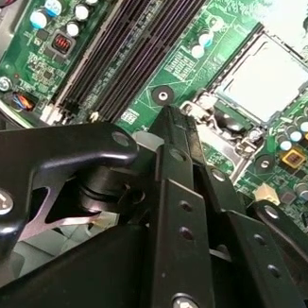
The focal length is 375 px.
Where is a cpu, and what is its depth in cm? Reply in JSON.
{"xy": [266, 77], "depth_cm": 19.0}
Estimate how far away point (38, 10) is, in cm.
17.5
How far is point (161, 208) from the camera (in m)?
0.088
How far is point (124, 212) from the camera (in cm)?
11.1
